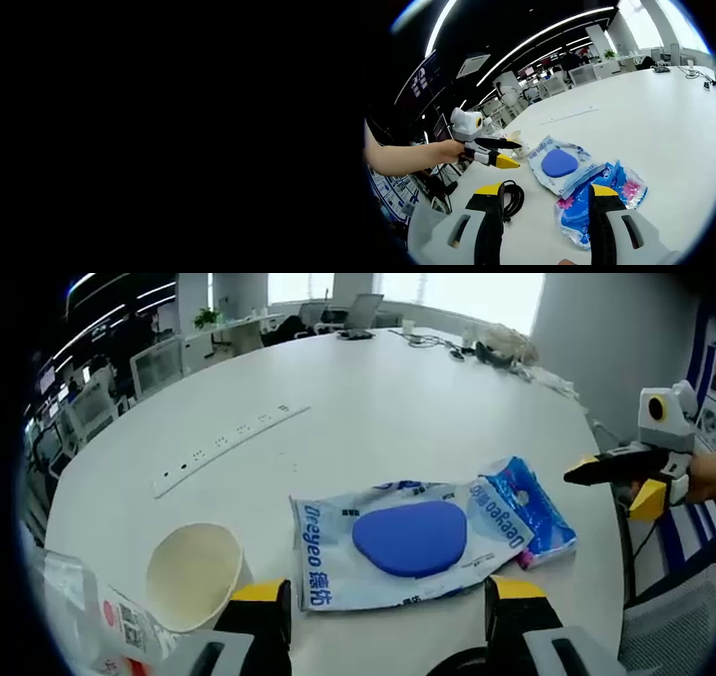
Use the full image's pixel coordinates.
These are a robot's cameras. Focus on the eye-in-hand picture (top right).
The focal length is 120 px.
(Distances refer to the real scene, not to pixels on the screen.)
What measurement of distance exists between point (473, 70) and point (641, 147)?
415.9cm

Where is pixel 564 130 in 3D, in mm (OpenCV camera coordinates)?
(71, -14, 416)

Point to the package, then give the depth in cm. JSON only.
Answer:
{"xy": [558, 162], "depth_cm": 27.1}

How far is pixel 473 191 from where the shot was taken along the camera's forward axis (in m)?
0.352

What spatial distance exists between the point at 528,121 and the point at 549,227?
0.654 m

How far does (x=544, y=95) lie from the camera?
10.113ft

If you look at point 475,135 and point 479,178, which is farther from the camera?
point 479,178

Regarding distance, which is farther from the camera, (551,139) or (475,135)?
(551,139)

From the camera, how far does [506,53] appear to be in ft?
11.441

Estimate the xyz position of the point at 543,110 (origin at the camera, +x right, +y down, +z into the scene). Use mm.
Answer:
(-6, -167, 795)

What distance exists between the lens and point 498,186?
0.096m

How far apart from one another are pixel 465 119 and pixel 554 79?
8.773ft

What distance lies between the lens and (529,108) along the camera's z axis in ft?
3.725

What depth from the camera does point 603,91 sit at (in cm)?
56.8

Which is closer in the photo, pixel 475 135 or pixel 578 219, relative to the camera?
pixel 578 219

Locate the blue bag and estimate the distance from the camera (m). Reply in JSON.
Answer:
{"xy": [578, 212], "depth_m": 0.139}

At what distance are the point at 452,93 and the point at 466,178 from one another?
16.034 ft

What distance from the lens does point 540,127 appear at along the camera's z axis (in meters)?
0.554

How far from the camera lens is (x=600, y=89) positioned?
0.626 m
